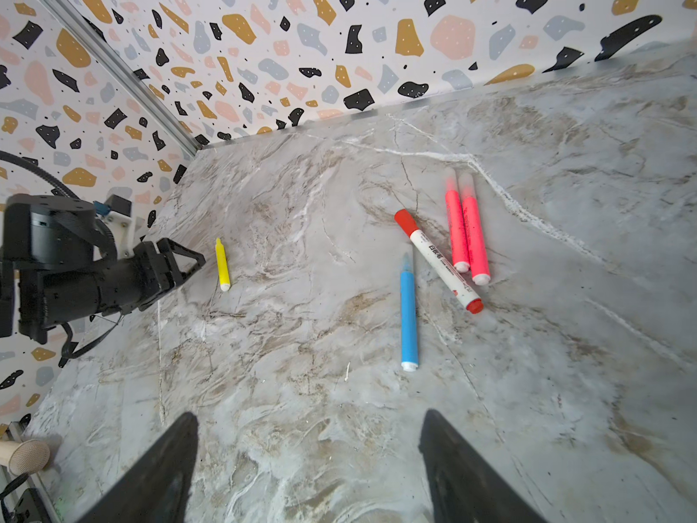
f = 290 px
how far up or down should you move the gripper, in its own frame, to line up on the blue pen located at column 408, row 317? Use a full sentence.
The up/down move of the end effector in its own frame that lines it up with the blue pen located at column 408, row 317 is 95 mm down.
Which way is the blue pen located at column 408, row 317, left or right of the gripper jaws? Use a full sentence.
Relative to the gripper, the blue pen located at column 408, row 317 is on the right.
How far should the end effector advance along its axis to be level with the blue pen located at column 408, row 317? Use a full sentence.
The approach-axis offset between the TCP and the blue pen located at column 408, row 317 is 183 mm.
